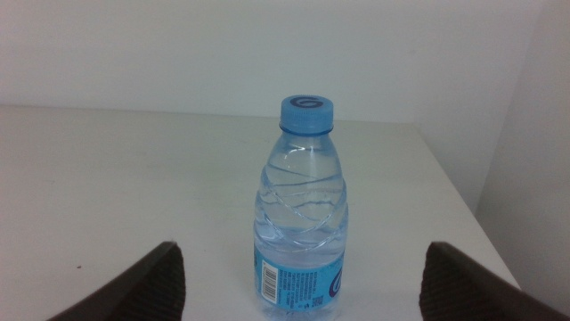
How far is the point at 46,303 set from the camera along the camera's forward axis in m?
0.30

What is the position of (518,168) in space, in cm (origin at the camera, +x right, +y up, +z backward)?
(34.7, -1.2, -60.0)

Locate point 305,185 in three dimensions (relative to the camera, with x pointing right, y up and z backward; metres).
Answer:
(0.012, -0.015, -0.236)

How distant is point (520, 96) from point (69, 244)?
618mm

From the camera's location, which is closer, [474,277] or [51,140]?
[474,277]

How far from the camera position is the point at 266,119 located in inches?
25.15

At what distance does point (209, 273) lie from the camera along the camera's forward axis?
332 millimetres

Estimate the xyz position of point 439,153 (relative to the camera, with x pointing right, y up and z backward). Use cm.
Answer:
(25.9, 1.0, -67.8)

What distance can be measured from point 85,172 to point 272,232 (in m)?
0.31

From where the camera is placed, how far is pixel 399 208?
43.2 centimetres

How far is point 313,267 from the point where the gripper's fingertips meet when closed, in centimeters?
14.4

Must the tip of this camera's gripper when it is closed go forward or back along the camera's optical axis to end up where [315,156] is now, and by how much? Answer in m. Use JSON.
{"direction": "forward", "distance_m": 0.115}

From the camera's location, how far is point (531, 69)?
1.907ft

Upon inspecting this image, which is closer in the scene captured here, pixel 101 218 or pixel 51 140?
pixel 101 218

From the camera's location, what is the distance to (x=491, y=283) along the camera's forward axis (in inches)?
3.51

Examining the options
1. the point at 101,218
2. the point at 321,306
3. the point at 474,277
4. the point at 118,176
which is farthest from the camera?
the point at 118,176

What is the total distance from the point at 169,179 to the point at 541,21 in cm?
54.2

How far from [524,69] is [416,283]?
434mm

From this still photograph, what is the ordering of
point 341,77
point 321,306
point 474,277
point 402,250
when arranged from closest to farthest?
point 474,277 → point 321,306 → point 402,250 → point 341,77

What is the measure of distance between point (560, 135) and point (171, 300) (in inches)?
22.06

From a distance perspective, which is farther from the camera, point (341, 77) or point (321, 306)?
point (341, 77)

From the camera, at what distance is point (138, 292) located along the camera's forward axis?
8.7 centimetres

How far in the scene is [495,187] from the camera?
2.180 ft

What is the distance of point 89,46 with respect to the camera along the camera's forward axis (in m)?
0.60

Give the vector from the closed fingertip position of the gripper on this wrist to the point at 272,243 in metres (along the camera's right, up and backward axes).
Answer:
(-0.014, -0.022, -0.138)

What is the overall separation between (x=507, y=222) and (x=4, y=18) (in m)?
0.81

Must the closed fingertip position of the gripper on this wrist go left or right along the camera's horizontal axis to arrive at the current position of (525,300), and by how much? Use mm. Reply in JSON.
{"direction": "right", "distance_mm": 43}
